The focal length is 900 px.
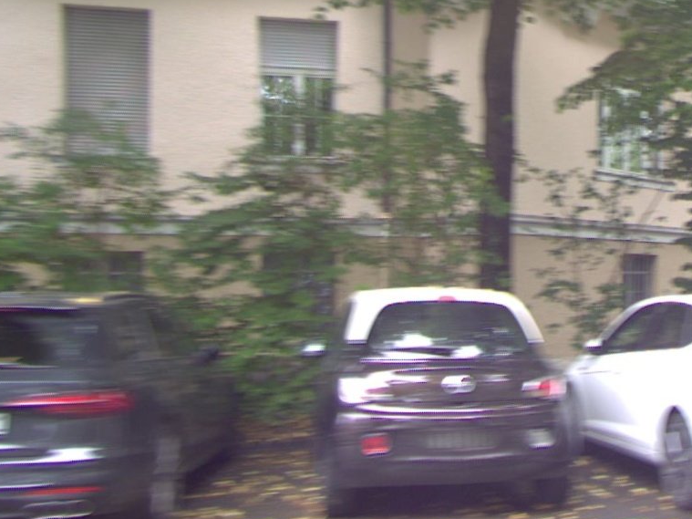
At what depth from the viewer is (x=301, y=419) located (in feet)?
30.5

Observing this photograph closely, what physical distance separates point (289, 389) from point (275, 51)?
7.94 m

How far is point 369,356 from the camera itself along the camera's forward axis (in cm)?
569

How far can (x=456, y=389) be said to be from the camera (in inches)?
220

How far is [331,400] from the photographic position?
223 inches

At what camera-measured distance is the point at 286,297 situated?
9.94 meters

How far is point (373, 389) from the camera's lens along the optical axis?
571cm

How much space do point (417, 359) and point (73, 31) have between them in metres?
12.2

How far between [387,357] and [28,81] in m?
11.8

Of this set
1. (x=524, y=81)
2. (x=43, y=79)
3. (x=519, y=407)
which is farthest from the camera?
(x=43, y=79)

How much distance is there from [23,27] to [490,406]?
12.5 metres

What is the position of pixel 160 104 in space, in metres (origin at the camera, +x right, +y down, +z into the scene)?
(-2.93, -2.45, 15.82)

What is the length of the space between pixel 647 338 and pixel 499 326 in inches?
49.6

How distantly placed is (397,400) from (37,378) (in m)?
1.97

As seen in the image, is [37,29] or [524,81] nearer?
[524,81]

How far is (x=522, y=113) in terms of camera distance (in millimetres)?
14723

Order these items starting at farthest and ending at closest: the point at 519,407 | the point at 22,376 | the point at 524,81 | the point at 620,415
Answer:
the point at 524,81 → the point at 620,415 → the point at 519,407 → the point at 22,376

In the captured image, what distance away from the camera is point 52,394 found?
5.00 metres

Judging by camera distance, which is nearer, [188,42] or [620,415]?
[620,415]

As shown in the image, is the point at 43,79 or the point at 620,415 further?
the point at 43,79

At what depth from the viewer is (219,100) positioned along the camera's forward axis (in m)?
15.9

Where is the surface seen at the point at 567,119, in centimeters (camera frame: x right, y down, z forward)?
(391, -239, 1546)

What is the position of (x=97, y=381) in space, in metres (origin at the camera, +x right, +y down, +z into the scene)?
(-1.27, 0.62, 5.13)
